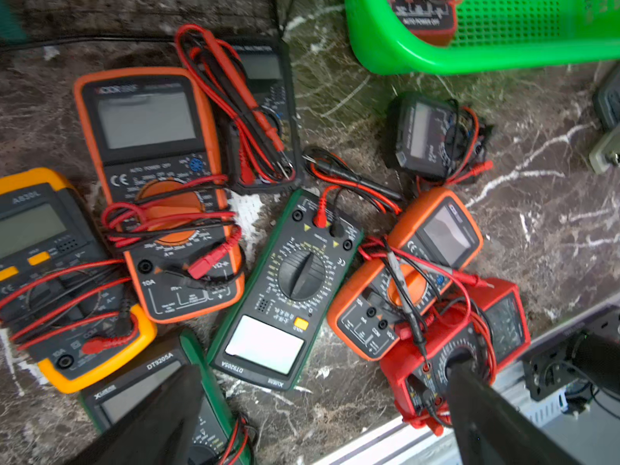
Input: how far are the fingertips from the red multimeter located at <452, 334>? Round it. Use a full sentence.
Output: The red multimeter located at <452, 334> is located 0.21 metres from the end effector's fingertips.
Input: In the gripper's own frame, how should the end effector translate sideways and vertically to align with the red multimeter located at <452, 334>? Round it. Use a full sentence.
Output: In the gripper frame, pointing the fingers straight at the red multimeter located at <452, 334> calls for a shift of 0.13 metres to the right and 0.12 metres down.
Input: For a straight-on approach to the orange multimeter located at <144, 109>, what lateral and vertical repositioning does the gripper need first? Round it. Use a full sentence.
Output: Before approaching the orange multimeter located at <144, 109>, the arm must first move 0.12 metres to the left and 0.08 metres up.
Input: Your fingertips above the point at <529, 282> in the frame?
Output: No.
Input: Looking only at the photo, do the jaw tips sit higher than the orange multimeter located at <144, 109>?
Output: No.
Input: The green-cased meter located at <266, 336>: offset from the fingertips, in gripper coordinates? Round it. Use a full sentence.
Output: In the gripper's own frame, the offset from the fingertips to the green-cased meter located at <266, 336> is 0.05 metres to the left, 0.10 metres down and 0.11 metres forward.
